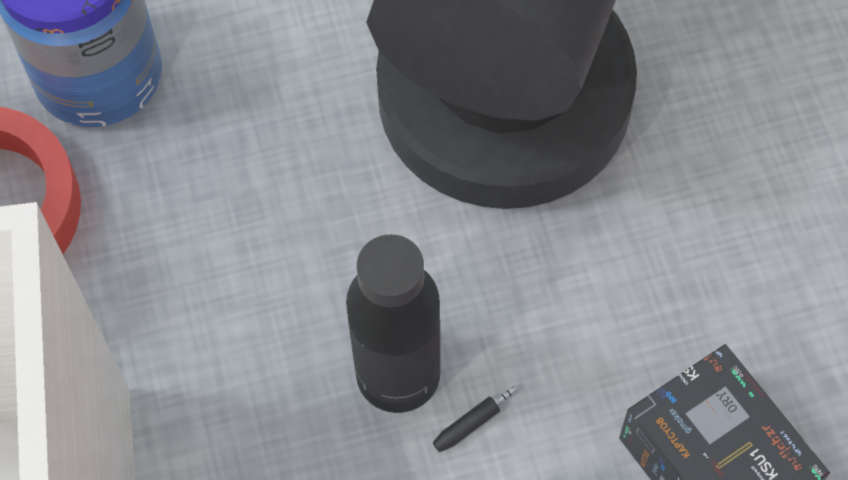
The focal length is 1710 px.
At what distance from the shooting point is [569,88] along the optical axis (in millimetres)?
796

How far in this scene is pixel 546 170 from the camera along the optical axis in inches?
35.08

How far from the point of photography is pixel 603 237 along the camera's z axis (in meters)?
0.913

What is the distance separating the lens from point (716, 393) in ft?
2.711

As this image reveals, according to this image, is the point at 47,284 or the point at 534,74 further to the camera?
the point at 534,74

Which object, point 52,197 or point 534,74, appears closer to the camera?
point 534,74

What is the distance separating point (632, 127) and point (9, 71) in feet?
1.147

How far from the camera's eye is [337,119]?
94.5 cm

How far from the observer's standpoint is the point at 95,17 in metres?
0.853

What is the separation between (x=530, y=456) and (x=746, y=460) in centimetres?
11.2

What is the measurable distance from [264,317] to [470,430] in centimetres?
12.5

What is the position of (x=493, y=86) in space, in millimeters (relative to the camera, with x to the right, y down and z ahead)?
(33, -74, 821)

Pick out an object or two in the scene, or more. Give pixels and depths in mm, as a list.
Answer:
- bottle (394, 325): 776 mm

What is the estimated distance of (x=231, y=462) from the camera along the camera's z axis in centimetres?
86.3

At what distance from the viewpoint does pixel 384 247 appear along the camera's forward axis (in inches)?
29.94

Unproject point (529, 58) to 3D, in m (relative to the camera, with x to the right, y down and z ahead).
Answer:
(0.049, -0.083, 0.786)

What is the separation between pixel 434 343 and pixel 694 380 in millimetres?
128

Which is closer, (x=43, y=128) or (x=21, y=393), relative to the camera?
(x=21, y=393)
